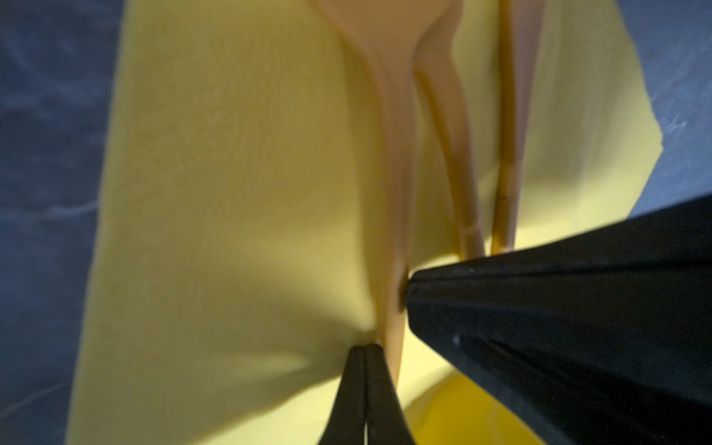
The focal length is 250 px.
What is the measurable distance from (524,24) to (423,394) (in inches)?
5.65

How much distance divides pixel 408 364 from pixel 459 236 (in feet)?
0.191

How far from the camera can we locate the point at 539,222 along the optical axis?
109 millimetres

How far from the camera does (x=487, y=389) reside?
65 millimetres

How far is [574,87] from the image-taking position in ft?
0.274

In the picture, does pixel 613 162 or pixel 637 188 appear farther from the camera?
pixel 637 188

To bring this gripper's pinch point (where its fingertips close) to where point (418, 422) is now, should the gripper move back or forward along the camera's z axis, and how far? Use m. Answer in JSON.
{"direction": "forward", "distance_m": 0.032}

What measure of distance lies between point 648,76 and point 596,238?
0.318 feet

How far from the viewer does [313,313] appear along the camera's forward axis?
0.248ft

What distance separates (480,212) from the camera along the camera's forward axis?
0.277ft

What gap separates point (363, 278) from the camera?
0.078 metres

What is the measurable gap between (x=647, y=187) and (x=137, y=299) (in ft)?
0.765

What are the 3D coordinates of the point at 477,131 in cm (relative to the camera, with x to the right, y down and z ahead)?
(3.5, -2.4, 7.5)

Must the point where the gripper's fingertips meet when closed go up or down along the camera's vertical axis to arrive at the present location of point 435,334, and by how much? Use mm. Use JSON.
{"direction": "up", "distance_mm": 22}

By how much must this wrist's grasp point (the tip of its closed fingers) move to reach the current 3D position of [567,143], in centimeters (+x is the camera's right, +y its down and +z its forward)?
(7.9, -7.7, 0.0)

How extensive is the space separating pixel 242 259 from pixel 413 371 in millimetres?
92

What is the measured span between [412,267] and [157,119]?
0.074m

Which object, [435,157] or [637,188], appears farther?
[637,188]

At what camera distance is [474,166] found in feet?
0.252

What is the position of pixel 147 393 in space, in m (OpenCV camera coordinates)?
(-0.055, 0.042, 0.065)

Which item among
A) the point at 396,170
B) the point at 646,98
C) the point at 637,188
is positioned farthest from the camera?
the point at 637,188

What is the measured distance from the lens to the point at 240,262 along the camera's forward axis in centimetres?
6.0

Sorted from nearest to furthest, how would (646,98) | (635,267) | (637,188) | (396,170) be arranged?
(635,267)
(396,170)
(646,98)
(637,188)

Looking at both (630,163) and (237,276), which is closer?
(237,276)

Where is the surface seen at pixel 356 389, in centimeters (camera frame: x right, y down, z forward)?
(-0.1, 4.5, 7.1)

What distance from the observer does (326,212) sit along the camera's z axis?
0.210 ft

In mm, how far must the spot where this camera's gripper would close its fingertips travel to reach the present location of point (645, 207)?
196
